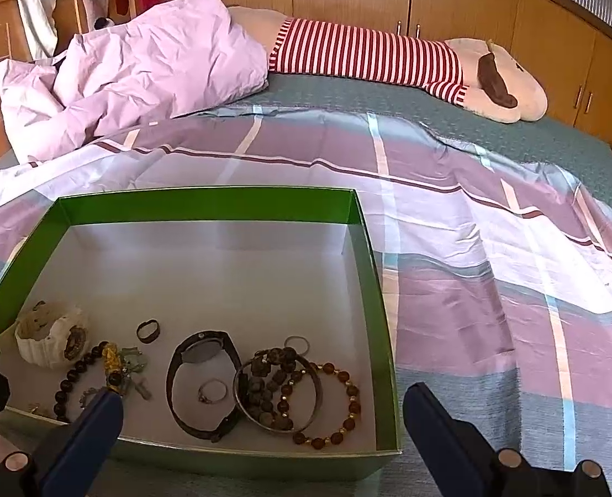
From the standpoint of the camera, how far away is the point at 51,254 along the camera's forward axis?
250 mm

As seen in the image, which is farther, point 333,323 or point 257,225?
point 257,225

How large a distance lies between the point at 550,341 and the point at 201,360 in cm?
32.0

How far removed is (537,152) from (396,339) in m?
0.694

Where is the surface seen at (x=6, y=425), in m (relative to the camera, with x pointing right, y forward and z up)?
(-0.215, 0.149, -0.122)

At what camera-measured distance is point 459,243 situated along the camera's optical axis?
0.348 metres

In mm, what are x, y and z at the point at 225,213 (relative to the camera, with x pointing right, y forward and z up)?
(-69, 287, 31)

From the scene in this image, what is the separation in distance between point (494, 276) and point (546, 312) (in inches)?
3.16

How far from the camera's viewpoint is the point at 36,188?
0.368 metres

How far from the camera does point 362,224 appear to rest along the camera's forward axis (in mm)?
246

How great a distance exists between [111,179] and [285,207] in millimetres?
291

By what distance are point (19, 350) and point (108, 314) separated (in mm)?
87

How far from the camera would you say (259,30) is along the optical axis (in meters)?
0.788

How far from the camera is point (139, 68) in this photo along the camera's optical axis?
0.520 meters

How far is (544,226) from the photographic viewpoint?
38.7 centimetres

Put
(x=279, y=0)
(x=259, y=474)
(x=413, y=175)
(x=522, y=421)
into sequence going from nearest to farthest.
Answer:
(x=259, y=474) → (x=522, y=421) → (x=413, y=175) → (x=279, y=0)

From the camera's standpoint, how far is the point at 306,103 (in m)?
0.668

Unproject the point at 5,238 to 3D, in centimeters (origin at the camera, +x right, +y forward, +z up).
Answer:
(-39.0, 32.0, 2.9)

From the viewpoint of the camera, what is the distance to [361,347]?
0.797 ft

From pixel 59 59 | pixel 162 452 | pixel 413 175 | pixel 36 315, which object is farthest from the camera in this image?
pixel 59 59

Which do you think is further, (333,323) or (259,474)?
(333,323)

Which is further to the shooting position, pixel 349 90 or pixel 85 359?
pixel 349 90

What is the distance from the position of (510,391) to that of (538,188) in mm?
427
